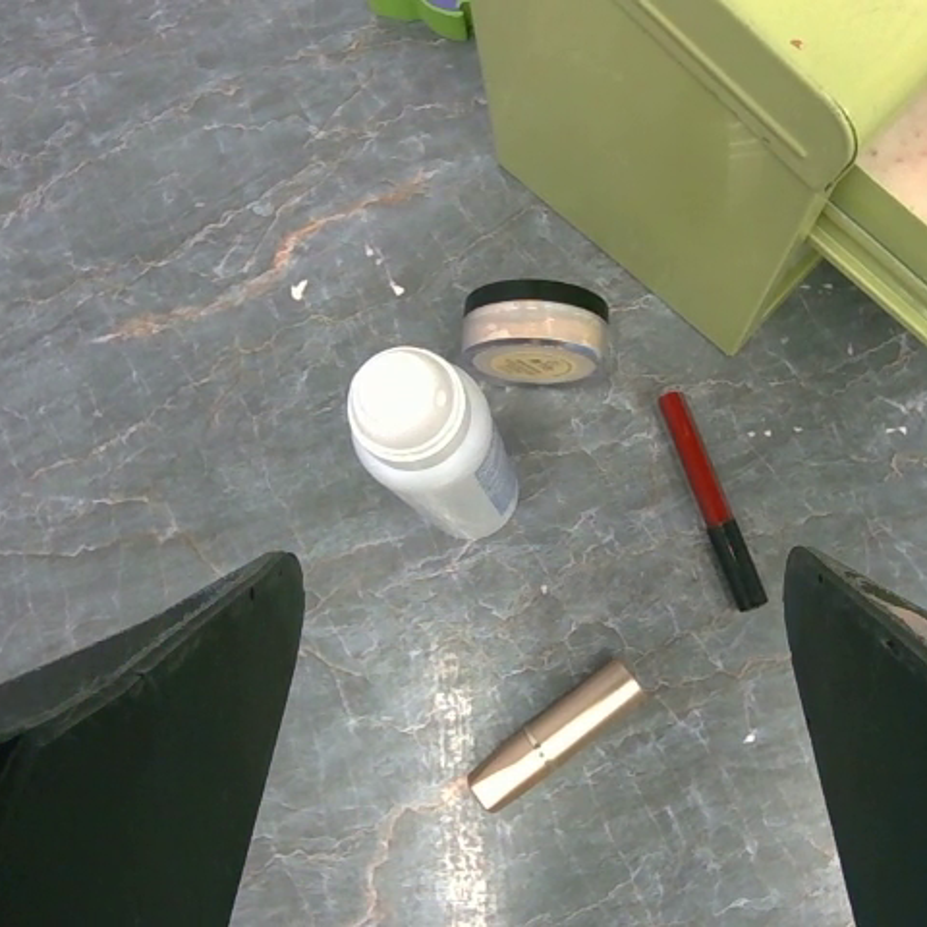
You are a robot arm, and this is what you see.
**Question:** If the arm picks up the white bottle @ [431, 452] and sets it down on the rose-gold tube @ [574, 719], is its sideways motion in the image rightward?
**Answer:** Yes

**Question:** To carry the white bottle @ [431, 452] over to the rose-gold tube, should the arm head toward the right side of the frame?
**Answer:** Yes

